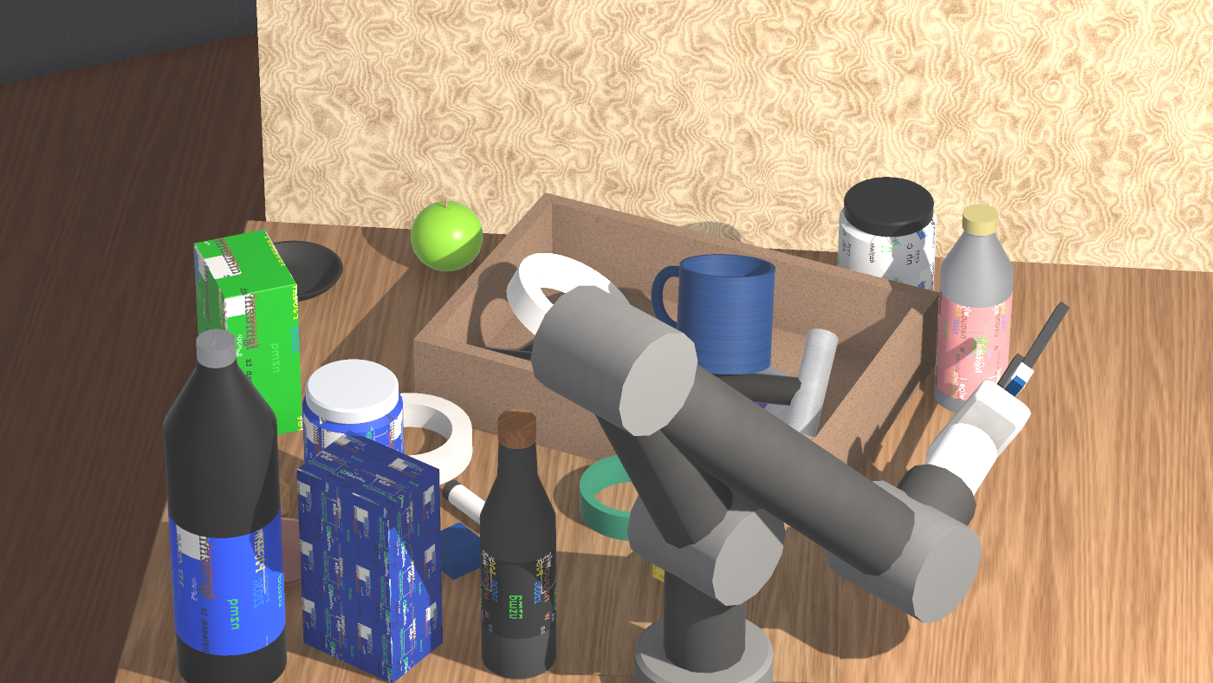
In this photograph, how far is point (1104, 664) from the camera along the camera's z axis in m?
3.791

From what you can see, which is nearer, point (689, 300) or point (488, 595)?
point (488, 595)

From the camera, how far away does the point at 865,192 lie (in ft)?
13.589

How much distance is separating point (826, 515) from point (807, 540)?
281 mm

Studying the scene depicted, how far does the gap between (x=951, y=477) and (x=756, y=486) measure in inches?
9.31

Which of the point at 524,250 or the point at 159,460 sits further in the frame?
the point at 159,460

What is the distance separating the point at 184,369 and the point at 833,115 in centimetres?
156.8

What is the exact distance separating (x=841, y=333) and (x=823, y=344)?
0.142m

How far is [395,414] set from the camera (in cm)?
386.8

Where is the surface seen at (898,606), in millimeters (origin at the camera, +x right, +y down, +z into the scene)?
(231, 209, 3728)

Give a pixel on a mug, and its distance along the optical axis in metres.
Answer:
[723,309], 3.999 metres

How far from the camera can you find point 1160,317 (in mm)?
4206

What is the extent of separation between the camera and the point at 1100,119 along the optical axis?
14.355 feet

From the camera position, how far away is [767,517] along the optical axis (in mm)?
3654

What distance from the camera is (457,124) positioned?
4.443 m

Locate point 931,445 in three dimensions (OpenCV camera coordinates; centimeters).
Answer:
(26.7, 8.6, 387.1)

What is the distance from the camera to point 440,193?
14.726ft

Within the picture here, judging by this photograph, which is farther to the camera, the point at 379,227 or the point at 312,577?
the point at 379,227
